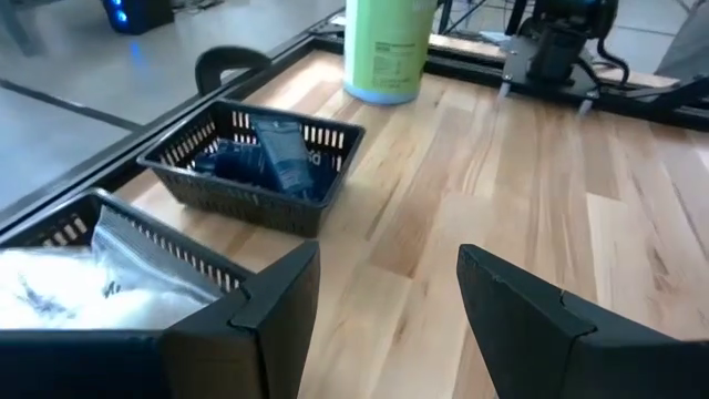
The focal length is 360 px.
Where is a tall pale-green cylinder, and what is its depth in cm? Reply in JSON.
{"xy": [388, 28], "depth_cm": 40.2}
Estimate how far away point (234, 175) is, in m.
0.30
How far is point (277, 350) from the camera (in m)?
0.07
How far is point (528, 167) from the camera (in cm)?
38.4
